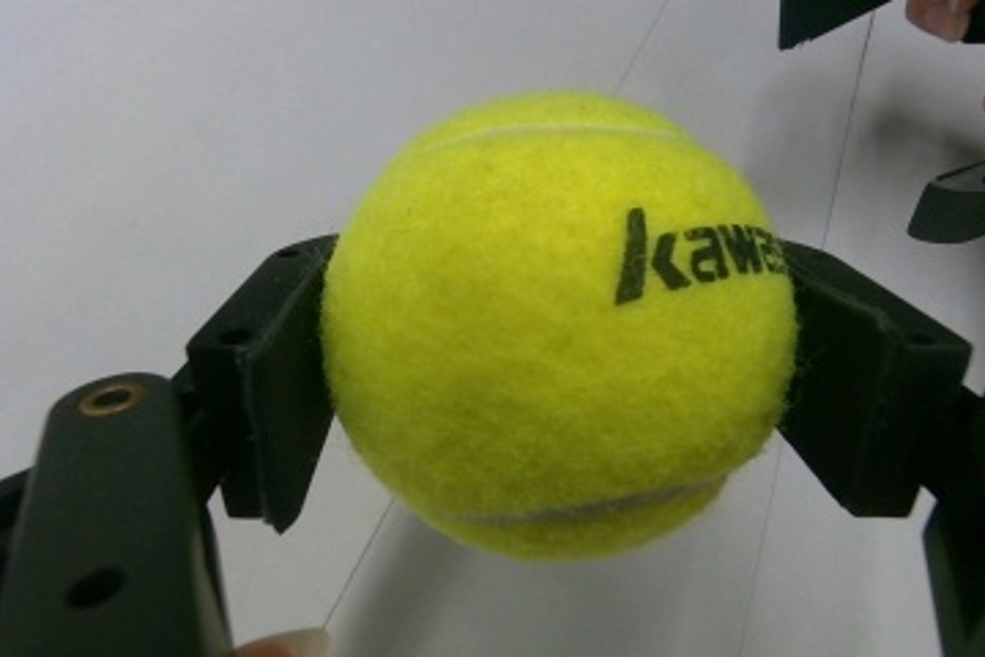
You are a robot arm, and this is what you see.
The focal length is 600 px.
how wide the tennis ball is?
6.0 cm

